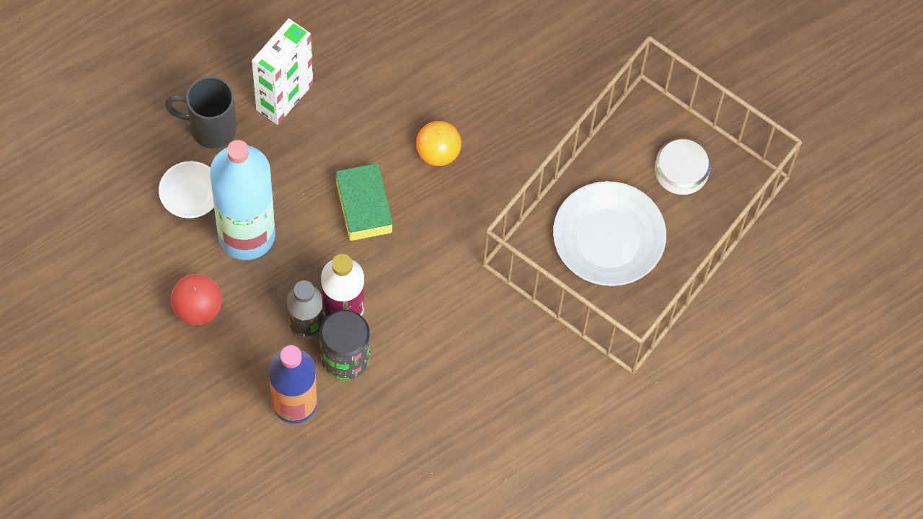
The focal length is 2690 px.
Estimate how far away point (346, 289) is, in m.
3.972
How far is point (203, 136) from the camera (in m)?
4.164
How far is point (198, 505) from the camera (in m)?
3.980
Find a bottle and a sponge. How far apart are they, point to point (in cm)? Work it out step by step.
Bottle: pixel (243, 201), depth ≈ 392.3 cm
Sponge: pixel (363, 202), depth ≈ 413.2 cm
Offset across the image ≈ 16.8 cm
Depth offset = 413.2 − 392.3 = 20.9 cm
Straight-line distance = √(offset across the image² + depth offset²) = √(16.8² + 20.9²) = 26.8 cm
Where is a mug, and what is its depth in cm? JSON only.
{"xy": [208, 112], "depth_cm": 421.9}
